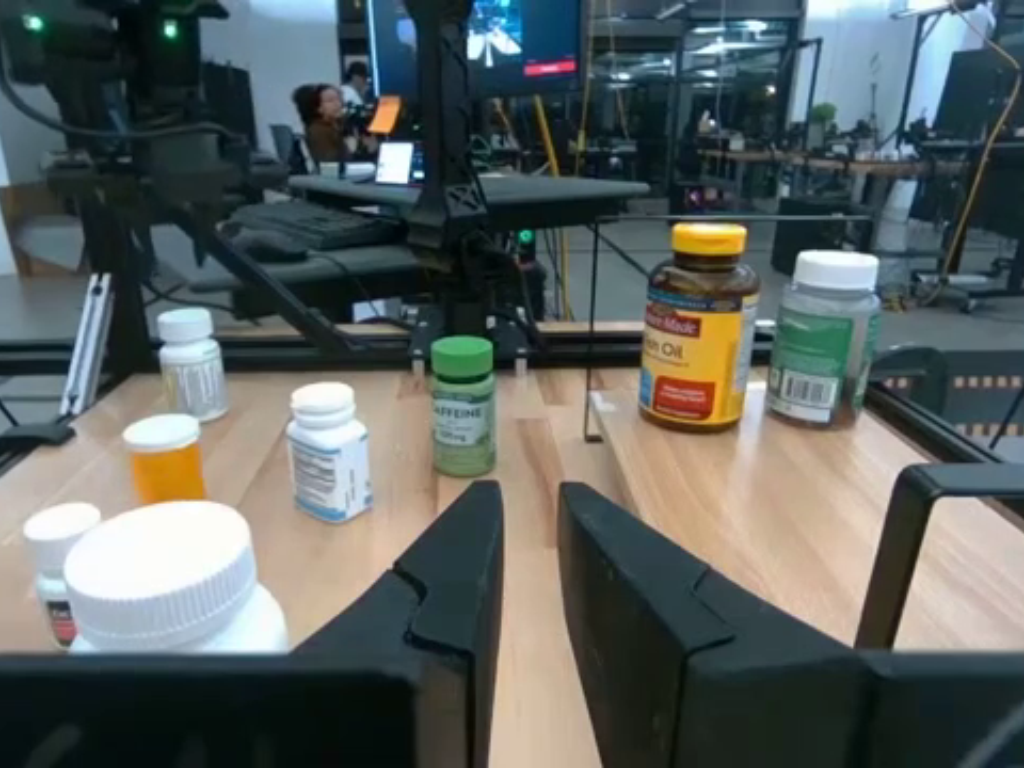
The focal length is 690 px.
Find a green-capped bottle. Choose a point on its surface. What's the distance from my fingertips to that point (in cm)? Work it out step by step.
Where the fingertips would meet: pixel (538, 504), depth ≈ 10.9 cm
Green-capped bottle: pixel (464, 353), depth ≈ 48.7 cm
Forward = object depth − fingertip depth = 48.7 − 10.9 = 37.8 cm
Right of the fingertips ≈ -1.5 cm
Down from the fingertips ≈ -4.2 cm
Distance = √(forward² + right² + down²) = √(37.8² + (-1.5)² + (-4.2)²) = 38.1 cm
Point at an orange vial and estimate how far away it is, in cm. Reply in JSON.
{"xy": [161, 438], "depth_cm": 42.7}
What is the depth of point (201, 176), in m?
0.513
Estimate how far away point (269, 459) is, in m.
0.551
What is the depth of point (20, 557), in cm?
43.2
